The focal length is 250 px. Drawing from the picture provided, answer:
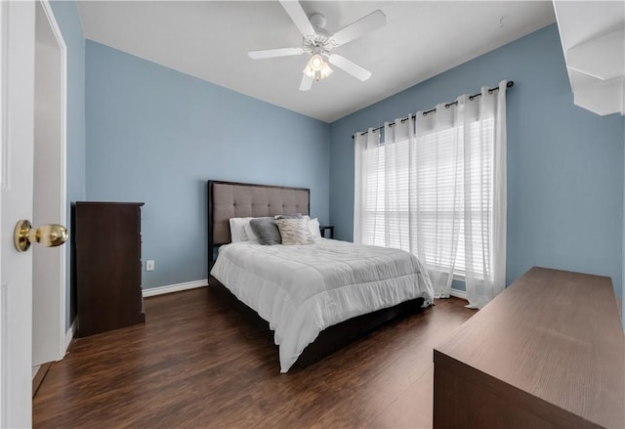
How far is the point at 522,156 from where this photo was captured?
237 cm

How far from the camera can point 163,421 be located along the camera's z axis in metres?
1.17

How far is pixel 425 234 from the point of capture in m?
3.08

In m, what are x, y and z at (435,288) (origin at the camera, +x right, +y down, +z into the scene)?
(1.42, 0.86, 2.90)

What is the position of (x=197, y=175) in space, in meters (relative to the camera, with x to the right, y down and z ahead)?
(-1.44, -0.49, 3.16)

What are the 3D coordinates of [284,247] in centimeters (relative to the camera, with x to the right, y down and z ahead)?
(-30, 36, 274)

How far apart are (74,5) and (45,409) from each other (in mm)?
2803

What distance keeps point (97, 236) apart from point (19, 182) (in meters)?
1.82

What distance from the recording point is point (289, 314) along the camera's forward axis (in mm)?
1623

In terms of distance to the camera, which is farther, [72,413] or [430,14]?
[430,14]

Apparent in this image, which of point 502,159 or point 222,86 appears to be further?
point 222,86

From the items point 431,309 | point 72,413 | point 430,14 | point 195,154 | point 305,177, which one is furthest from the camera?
point 305,177

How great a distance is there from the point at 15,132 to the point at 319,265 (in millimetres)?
1597

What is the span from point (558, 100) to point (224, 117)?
352cm

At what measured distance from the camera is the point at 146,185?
111 inches

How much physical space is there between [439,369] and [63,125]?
244 cm

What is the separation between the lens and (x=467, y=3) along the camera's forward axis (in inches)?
78.2

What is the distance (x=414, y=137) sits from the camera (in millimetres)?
3162

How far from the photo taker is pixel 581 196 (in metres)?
2.07

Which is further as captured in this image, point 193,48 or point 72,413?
point 193,48

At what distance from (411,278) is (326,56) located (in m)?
2.19

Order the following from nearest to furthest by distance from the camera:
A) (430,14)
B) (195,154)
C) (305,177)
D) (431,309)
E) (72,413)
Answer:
(72,413) → (430,14) → (431,309) → (195,154) → (305,177)

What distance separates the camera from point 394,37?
2.36m
